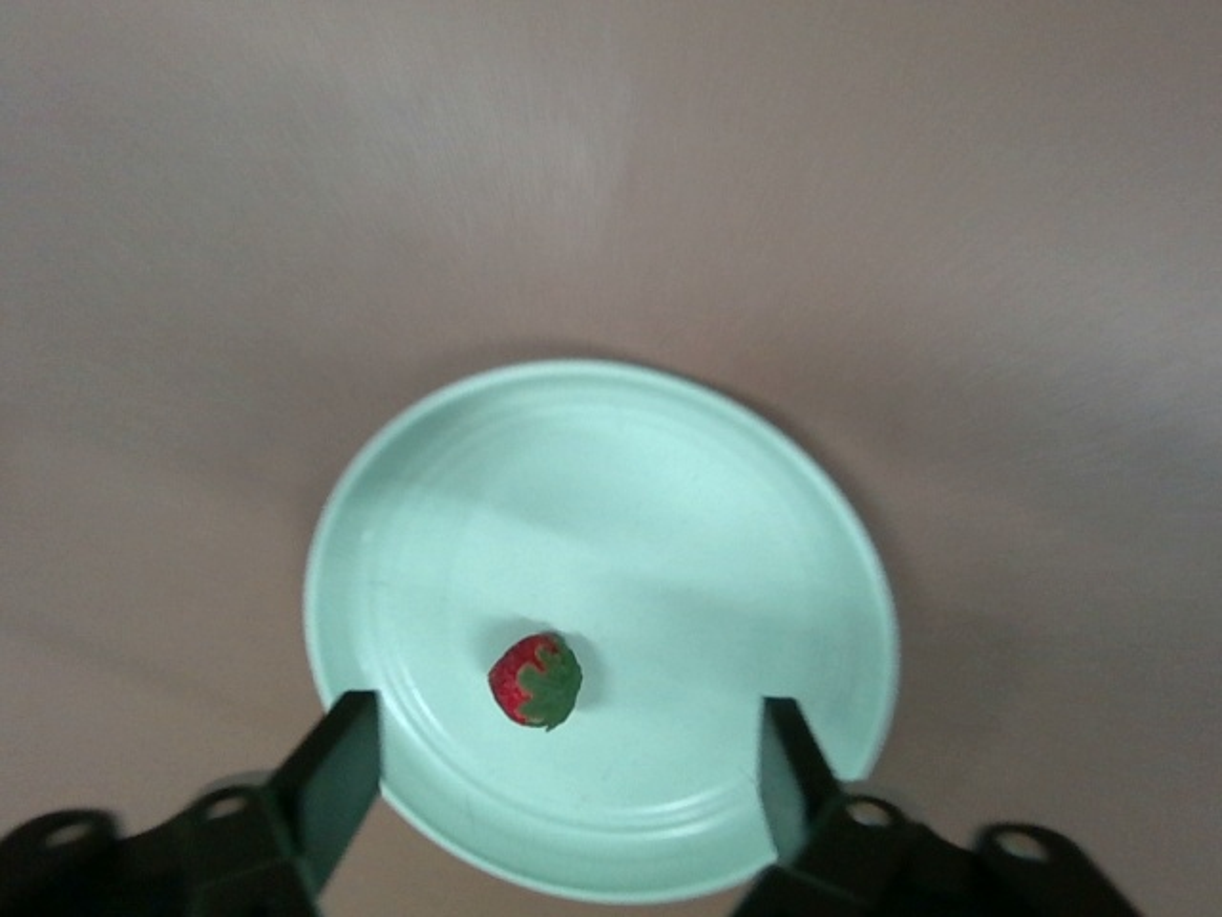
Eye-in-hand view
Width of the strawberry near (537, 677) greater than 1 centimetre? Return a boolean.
True
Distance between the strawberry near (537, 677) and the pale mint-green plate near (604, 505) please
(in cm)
6.2 centimetres.
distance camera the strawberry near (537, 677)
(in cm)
24.7 centimetres.
